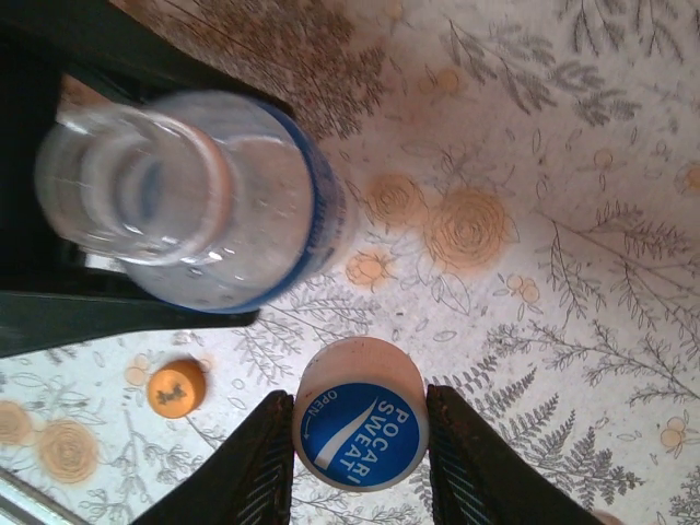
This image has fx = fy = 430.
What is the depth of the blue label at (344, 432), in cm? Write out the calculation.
Actual span ≈ 2.4 cm
Opposite edges: (301, 426), (418, 442)
Span in the image = √((418 - 301)² + (442 - 426)²) = 118 px
Depth = focal length · actual span / span in the image = 430 · 2.4 / 118 = 8.7 cm
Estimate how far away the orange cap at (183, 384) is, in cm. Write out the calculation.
Actual span ≈ 3.2 cm
Opposite edges: (151, 406), (202, 372)
Span in the image = √((202 - 151)² + (406 - 372)²) = 61 px
Depth = focal length · actual span / span in the image = 430 · 3.2 / 61 = 22.6 cm
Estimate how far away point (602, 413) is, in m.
0.22
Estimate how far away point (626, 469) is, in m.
0.22
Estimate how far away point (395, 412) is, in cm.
8.5
